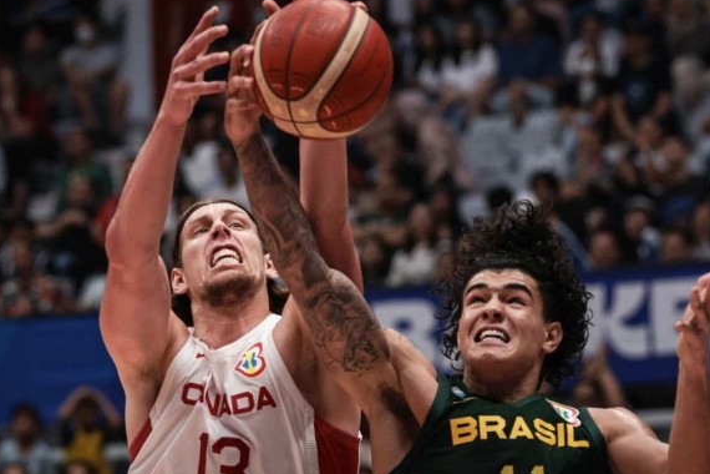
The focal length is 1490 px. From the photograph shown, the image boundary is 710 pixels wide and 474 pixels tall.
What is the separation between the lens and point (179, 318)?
18.4 ft

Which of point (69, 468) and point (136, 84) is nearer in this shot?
point (69, 468)

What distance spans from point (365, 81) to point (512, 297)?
0.92m

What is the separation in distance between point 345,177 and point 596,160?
7.16 m

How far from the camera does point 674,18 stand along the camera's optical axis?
1294cm

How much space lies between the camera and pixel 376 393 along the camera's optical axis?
4.89 m

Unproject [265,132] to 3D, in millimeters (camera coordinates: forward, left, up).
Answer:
(13687, 818, 956)

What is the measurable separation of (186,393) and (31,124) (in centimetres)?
1071

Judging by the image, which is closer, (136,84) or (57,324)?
(57,324)

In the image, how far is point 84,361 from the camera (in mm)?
10879

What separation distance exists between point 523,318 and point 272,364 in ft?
2.90

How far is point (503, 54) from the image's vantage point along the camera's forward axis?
13.6 metres

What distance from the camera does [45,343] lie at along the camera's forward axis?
36.1 ft

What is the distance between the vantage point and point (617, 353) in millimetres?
9743

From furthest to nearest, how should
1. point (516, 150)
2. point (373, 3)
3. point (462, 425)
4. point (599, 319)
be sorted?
point (373, 3) > point (516, 150) > point (599, 319) > point (462, 425)

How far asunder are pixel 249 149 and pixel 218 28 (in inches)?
16.1

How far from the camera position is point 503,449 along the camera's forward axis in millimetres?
4745

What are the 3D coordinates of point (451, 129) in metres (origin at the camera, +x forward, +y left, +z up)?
(13.26, -0.86, 0.96)

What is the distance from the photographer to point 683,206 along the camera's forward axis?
11.0 m

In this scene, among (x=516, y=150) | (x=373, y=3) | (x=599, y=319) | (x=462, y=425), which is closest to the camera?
(x=462, y=425)

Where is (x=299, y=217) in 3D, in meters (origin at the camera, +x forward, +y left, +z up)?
(4.95, 0.18, 0.06)

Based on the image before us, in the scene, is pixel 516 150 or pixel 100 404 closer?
pixel 100 404

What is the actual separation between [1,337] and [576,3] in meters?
6.28
